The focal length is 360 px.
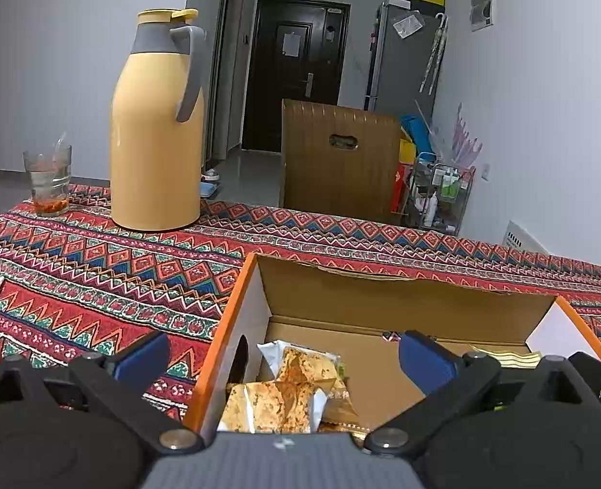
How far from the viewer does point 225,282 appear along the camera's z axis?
394 millimetres

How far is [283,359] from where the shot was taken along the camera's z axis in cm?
22.0

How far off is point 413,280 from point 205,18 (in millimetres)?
3105

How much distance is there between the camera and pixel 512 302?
0.319 metres

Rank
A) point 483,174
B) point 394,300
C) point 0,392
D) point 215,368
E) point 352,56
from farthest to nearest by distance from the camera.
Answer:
point 352,56
point 483,174
point 394,300
point 215,368
point 0,392

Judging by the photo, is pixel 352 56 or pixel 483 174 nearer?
pixel 483 174

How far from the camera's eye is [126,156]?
1.439 ft

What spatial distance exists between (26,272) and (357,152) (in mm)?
975

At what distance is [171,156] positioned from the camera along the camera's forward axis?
452 millimetres

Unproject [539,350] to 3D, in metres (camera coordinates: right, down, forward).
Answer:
(0.260, 0.114, 0.316)

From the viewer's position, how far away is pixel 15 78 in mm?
2297

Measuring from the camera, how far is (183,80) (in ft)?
1.358

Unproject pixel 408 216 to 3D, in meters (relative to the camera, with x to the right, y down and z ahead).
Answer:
(0.644, -0.167, 2.088)

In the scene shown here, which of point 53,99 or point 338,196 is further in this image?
point 53,99

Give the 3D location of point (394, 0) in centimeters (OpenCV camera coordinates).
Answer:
(79.5, -200.6, 240.8)

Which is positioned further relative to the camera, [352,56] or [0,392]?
[352,56]

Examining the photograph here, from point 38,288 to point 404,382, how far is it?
0.383 metres

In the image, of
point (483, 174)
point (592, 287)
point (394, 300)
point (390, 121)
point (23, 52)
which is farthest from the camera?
point (23, 52)

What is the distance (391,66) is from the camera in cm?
264.8

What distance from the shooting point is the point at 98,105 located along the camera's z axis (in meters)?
2.439

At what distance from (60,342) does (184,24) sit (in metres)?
0.406

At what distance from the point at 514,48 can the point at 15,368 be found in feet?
6.691

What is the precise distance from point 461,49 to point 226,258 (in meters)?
2.519
